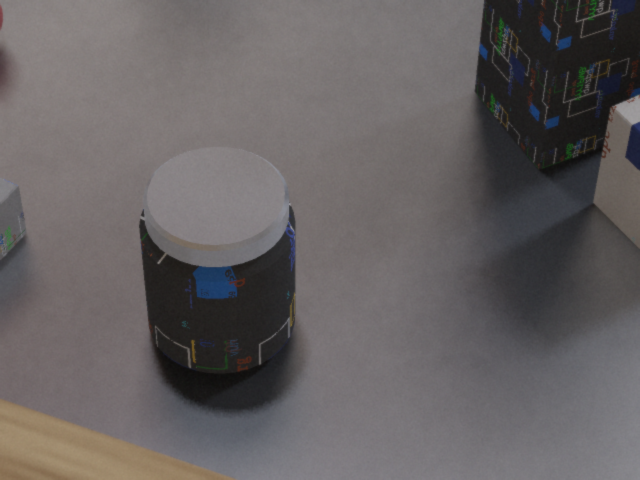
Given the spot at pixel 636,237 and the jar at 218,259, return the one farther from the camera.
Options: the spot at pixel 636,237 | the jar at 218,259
the spot at pixel 636,237
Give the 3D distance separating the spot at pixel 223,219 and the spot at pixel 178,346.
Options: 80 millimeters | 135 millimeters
80 millimeters
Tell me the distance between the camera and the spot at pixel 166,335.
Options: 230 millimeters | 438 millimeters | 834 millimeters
834 millimeters
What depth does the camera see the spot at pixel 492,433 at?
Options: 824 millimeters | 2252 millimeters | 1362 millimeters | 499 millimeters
824 millimeters
